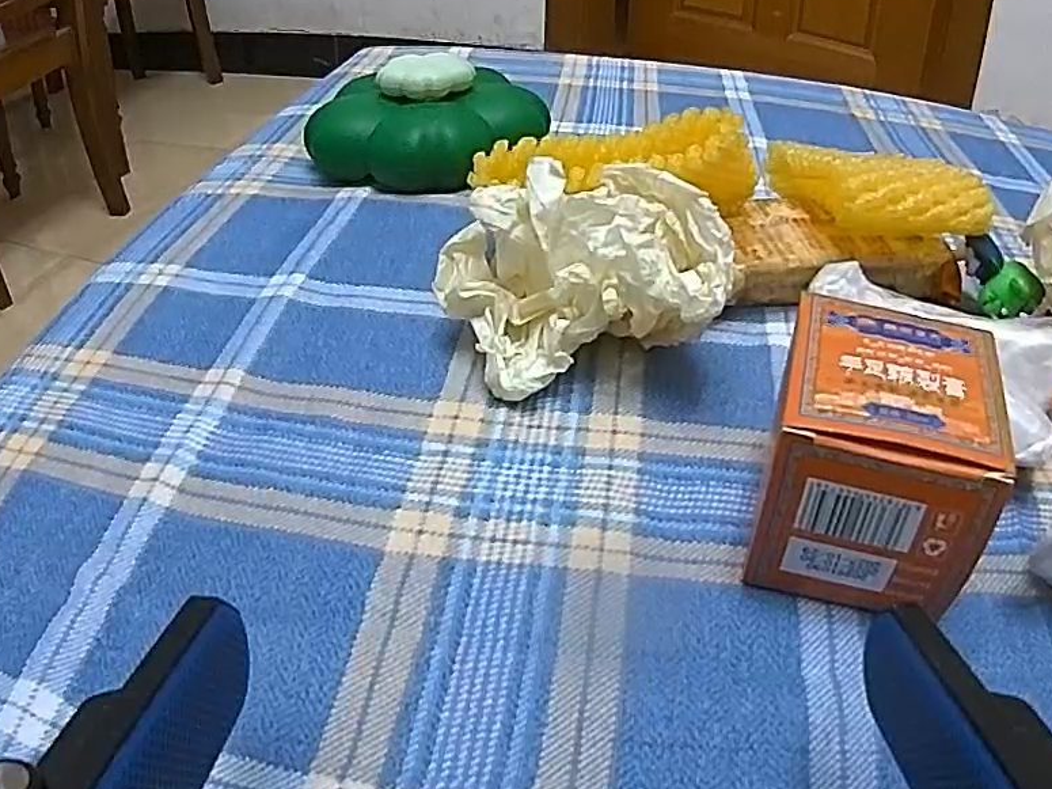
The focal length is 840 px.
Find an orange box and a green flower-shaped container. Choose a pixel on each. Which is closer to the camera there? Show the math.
Orange box: at (891, 475), depth ≈ 13.2 cm
Green flower-shaped container: at (363, 139), depth ≈ 29.1 cm
Comparison: 13.2 < 29.1
Closer: orange box
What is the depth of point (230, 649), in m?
0.104
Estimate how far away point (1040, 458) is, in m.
0.171
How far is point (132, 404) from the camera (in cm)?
19.9
